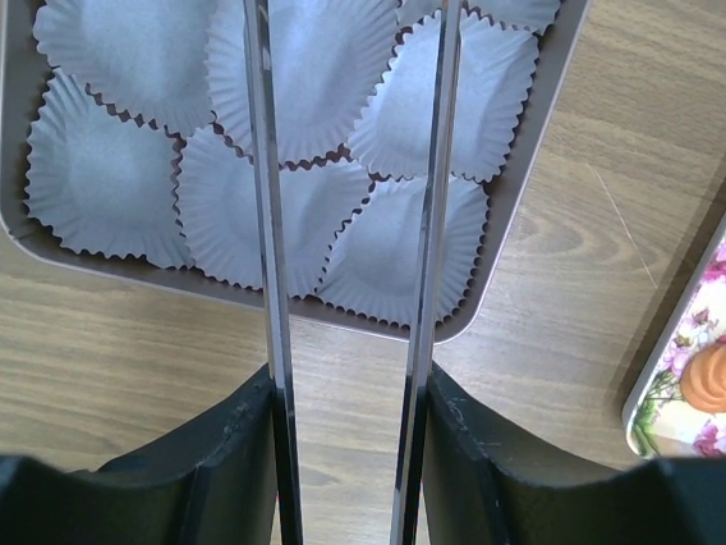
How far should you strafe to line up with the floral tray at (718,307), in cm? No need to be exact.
right: 20
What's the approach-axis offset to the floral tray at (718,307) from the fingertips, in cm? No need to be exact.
9
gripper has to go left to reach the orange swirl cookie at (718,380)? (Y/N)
N
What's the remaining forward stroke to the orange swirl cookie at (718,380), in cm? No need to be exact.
6
